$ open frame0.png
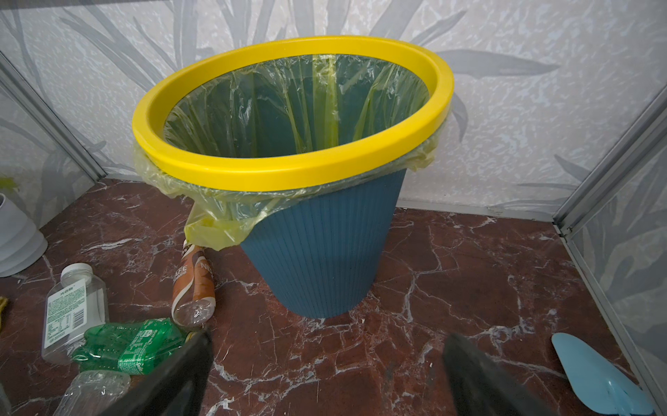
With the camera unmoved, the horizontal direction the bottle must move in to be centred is right.
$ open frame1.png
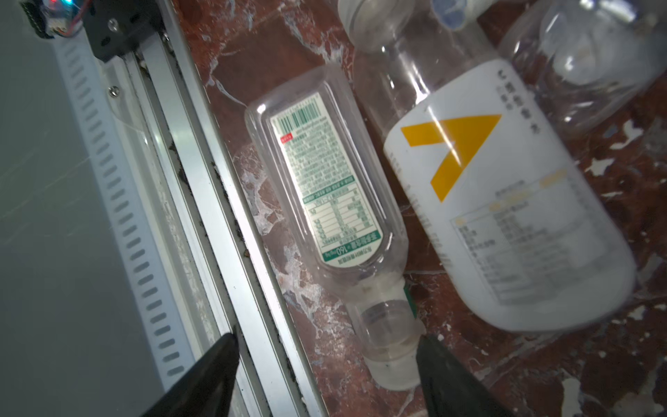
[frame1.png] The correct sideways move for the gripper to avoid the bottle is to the left.
